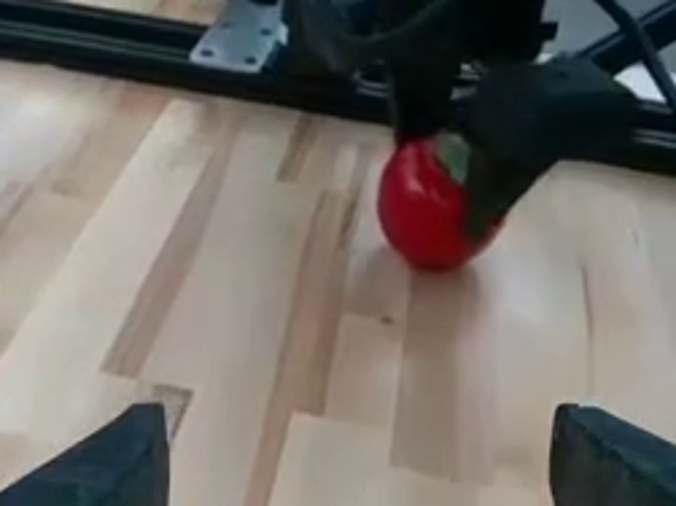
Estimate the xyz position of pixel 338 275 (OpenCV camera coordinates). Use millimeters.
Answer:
(-1, 12, 456)

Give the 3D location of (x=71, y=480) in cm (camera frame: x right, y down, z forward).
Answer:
(-2.5, 2.2, 8.0)

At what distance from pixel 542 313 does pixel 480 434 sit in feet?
0.323

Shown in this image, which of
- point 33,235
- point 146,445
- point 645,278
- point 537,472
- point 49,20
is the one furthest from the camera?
point 49,20

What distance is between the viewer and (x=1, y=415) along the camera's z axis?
348 mm

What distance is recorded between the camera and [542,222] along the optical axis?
20.79 inches

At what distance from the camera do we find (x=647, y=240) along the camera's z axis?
1.728ft

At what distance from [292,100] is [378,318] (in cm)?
22.4

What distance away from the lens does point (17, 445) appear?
1.105ft

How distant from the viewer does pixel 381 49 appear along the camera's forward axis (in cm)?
37.1

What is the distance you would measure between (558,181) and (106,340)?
31.6 cm

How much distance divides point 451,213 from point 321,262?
73 millimetres

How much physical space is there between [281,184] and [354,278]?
95 mm

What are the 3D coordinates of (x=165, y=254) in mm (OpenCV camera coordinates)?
(-90, 1, 451)

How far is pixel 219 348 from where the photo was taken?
1.309 feet

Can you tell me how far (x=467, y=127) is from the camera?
0.369 m

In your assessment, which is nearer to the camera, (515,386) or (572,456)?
(572,456)

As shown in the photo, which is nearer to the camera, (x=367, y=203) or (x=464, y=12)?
(x=464, y=12)

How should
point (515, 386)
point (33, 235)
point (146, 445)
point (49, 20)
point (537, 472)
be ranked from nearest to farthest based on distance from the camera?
point (146, 445), point (537, 472), point (515, 386), point (33, 235), point (49, 20)

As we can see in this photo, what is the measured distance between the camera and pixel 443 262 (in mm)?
458

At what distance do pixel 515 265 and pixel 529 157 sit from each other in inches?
5.91

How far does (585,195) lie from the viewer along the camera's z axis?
56.0cm

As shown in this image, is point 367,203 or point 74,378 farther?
point 367,203
